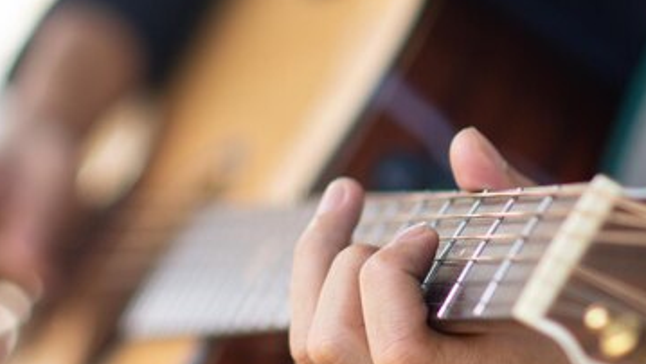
Depth reading at the guitar neck, in cm?
Answer:
87.2
